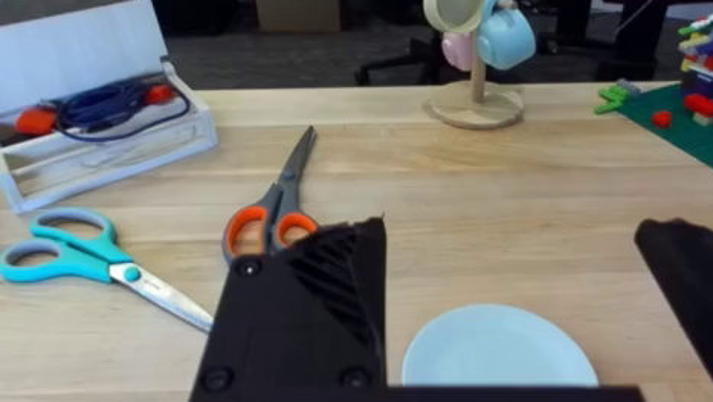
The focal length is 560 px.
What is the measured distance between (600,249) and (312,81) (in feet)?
7.679

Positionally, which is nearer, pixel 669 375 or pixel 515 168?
pixel 669 375

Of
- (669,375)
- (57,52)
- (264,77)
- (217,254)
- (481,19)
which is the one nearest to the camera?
(669,375)

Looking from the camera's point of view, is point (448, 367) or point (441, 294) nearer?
point (448, 367)

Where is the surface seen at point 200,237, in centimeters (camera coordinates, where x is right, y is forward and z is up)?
(-12.5, 45.7, -2.9)

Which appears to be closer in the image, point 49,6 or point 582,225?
point 582,225

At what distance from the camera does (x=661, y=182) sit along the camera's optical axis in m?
0.484

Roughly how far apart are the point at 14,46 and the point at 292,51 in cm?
251.4

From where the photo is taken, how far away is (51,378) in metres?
0.358

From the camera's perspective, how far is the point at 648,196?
46.9cm

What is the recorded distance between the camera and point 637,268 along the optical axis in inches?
15.86

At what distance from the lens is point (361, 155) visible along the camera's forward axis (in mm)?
545

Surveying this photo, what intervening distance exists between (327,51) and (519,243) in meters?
2.662

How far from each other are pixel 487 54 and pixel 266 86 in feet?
7.274

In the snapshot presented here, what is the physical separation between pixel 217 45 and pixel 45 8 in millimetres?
2631

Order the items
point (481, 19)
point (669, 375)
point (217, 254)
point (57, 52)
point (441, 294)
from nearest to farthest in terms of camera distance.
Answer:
point (669, 375)
point (441, 294)
point (217, 254)
point (481, 19)
point (57, 52)

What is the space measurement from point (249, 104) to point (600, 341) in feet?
1.462

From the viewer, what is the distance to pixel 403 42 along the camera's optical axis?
300.5cm

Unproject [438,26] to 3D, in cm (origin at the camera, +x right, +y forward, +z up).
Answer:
(7.9, 52.0, 16.5)

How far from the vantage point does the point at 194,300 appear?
0.403 metres

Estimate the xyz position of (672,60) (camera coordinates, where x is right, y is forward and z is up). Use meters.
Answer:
(1.365, 2.317, 0.606)

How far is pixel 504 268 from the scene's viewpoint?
16.16 inches

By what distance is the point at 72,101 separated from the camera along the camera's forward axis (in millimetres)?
552
